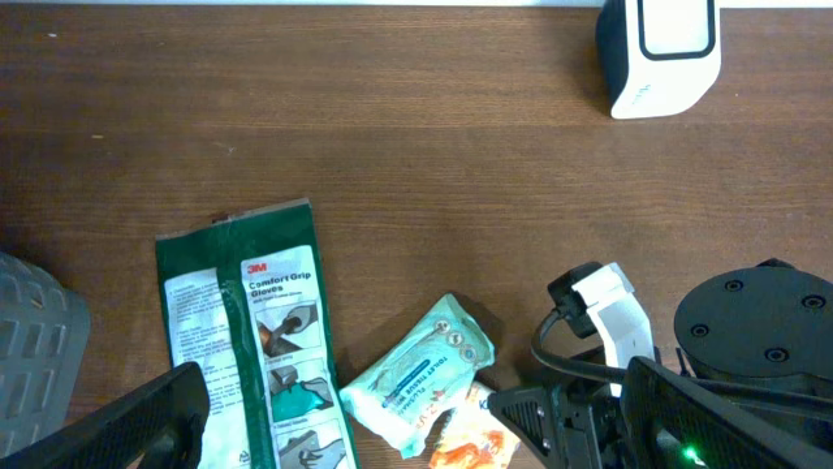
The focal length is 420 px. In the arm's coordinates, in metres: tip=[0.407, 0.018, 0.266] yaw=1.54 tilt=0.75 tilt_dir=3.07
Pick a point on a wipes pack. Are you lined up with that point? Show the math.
Wipes pack: at (411, 386)
Going straight down, the gripper lands at: (401, 368)
Error right in the picture: about 0.007 m
Error up in the picture: about -0.014 m
Picture right, in the arm's axes = (cos(yaw), sin(yaw)) = (cos(1.54), sin(1.54)) = (0.031, 1.000)
Picture up, in the arm's axes = (-sin(yaw), cos(yaw)) = (-1.000, 0.031)
Move = error right * picture right + error up * picture up = 0.007 * (0.031, 1.000) + (-0.014) * (-1.000, 0.031) = (0.014, 0.007) m
Target = tip + move = (0.407, 0.018) + (0.014, 0.007) = (0.421, 0.025) m
Distance to move = sqrt(0.014^2 + 0.007^2) = 0.016 m
Lined up (within 0.02 m)? 0.016 < 0.02, so yes
